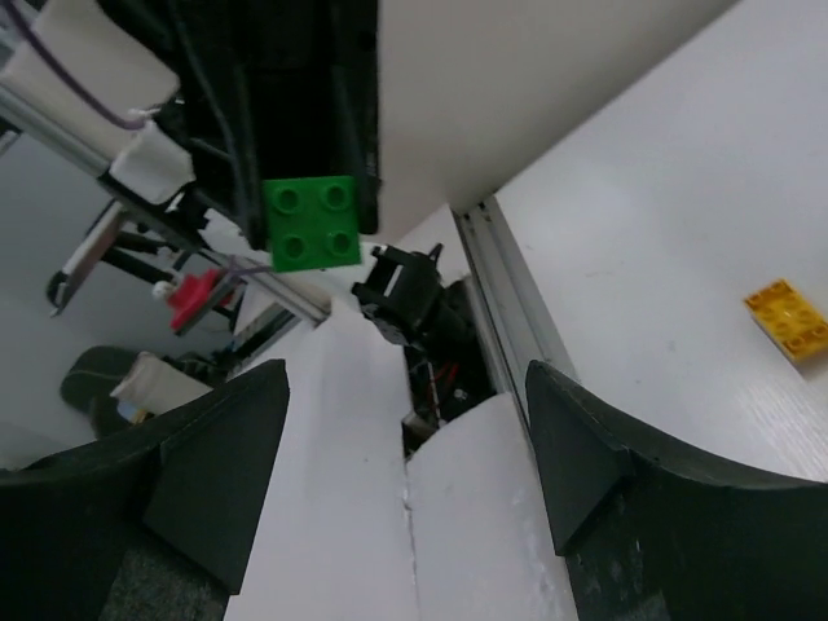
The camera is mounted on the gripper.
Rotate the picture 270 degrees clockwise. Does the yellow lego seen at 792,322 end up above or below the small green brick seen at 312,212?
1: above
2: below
1: above
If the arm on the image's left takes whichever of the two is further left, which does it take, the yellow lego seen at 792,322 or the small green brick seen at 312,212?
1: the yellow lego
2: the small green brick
2: the small green brick
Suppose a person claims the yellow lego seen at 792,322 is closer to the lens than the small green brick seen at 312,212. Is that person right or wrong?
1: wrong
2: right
1: wrong
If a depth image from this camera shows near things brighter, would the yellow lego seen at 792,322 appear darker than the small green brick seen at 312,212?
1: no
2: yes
2: yes
